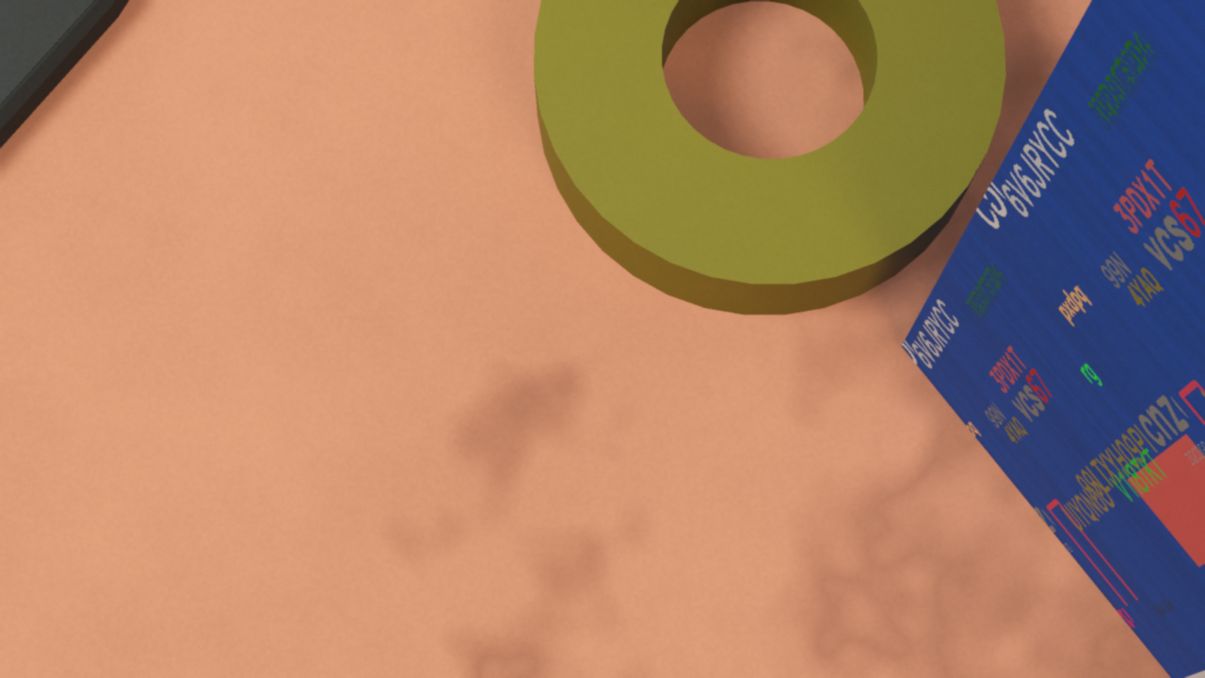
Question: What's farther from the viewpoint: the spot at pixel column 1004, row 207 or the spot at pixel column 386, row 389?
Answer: spot at pixel column 386, row 389

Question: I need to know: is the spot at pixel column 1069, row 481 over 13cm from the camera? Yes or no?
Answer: yes

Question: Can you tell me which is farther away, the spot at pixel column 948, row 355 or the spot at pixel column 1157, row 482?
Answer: spot at pixel column 948, row 355

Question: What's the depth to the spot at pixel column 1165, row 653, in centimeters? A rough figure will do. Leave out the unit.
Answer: 34

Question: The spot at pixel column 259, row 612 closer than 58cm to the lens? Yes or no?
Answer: yes

